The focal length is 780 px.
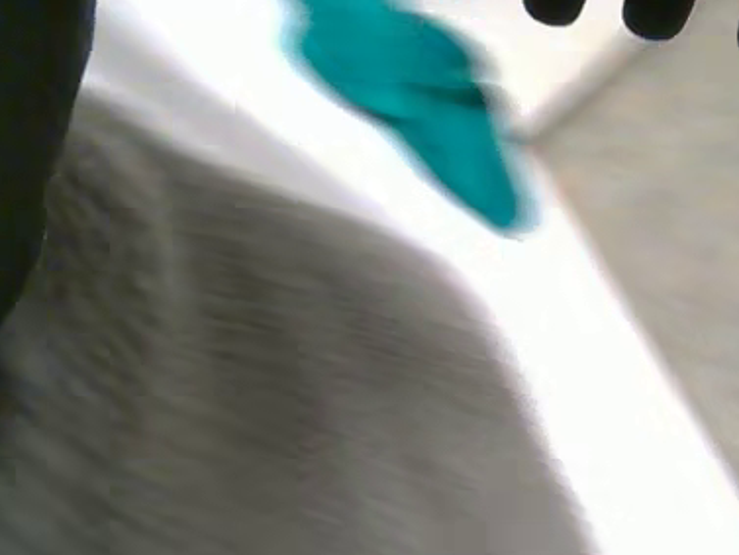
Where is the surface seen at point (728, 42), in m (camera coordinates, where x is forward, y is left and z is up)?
(0.800, -0.381, 0.250)

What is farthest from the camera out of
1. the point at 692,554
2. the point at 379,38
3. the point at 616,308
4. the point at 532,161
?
the point at 532,161

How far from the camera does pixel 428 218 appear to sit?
1.671 ft

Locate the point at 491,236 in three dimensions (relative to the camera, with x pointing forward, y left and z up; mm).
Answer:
(571, -91, 30)

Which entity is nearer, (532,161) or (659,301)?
(659,301)

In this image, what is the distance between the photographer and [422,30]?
0.570m

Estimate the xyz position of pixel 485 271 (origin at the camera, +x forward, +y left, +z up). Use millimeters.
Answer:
(519, -78, 4)

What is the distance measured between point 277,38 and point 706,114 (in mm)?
498

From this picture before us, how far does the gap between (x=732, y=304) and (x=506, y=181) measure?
11.16 inches

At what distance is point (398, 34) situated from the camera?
553mm

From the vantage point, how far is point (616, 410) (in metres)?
0.533

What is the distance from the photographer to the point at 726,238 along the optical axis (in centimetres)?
72.9

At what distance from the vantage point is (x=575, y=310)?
2.053 ft

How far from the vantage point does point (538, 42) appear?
84.9 cm

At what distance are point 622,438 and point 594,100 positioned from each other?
1.689 ft

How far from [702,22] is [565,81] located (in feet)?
0.527

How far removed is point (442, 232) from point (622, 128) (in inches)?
17.40

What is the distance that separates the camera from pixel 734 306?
2.297ft

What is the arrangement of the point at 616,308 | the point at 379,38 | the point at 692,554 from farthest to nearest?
the point at 616,308 → the point at 379,38 → the point at 692,554

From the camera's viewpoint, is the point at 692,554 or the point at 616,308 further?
the point at 616,308

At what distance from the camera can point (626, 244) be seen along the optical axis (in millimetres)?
805

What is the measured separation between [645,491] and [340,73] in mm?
335

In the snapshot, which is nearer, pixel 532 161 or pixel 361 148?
pixel 361 148
